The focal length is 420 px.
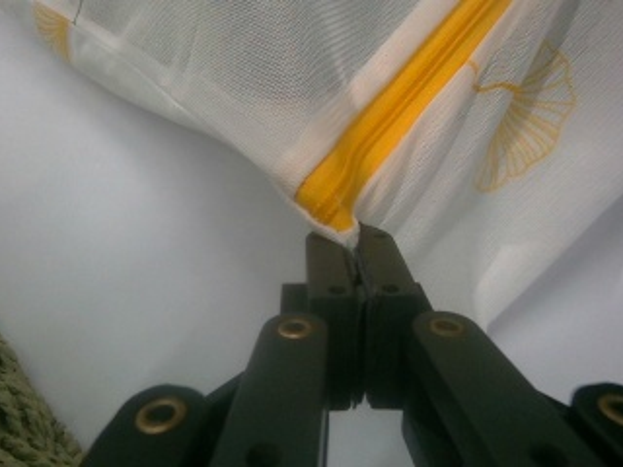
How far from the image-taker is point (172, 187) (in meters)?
0.187

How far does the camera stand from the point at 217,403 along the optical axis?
0.197ft

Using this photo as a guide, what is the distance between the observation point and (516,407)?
0.174ft

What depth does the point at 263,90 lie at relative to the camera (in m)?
0.104

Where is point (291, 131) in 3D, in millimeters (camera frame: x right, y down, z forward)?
(-5, -24, 99)

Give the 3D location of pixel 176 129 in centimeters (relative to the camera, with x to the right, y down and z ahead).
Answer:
(-6.7, -5.2, 20.8)

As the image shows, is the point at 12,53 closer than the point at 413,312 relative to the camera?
No

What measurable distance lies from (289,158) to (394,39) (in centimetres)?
3.5

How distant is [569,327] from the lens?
14.5 cm

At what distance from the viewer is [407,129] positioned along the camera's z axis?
0.318 feet

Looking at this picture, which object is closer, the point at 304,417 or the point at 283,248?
the point at 304,417

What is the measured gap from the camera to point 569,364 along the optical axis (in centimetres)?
13.8

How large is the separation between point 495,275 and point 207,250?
10.7 centimetres

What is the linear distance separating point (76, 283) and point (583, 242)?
196 millimetres

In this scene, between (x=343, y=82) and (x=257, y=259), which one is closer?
(x=343, y=82)

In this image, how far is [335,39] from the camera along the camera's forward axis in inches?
3.75

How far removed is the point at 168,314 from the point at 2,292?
0.221 ft

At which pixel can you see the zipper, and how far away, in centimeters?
(396, 107), 9.5 centimeters
